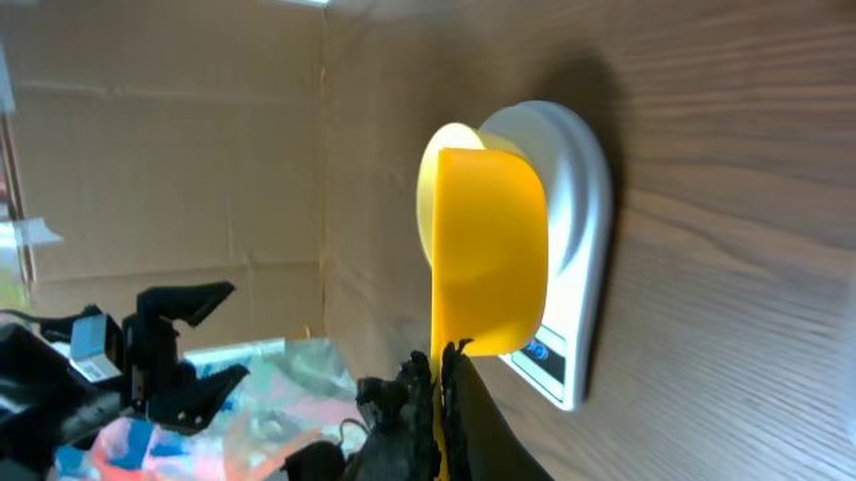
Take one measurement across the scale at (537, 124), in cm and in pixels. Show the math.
True size ≈ 22.3 cm
Edges: (541, 102), (568, 410)
Size in the image = √((568 - 541)² + (410 - 102)²) = 309 px
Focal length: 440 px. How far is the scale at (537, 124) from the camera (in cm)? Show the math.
Distance = focal length · true size / size in the image = 440 · 22.3 / 309 = 31.8 cm
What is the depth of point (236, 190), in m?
0.984
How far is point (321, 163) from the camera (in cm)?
105.1
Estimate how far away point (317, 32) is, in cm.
98.8
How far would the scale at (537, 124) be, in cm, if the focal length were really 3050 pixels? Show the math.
Distance = focal length · true size / size in the image = 3050 · 22.3 / 309 = 220.1 cm
